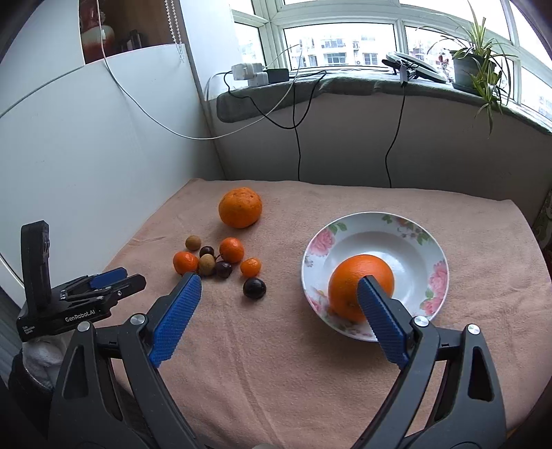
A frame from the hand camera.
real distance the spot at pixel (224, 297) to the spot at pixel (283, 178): 41 cm
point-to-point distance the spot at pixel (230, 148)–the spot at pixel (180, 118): 18 cm
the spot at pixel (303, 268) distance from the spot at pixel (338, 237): 7 cm
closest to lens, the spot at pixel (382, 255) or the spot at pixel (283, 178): The spot at pixel (382, 255)
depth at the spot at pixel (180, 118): 46 cm
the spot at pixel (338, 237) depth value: 27 cm
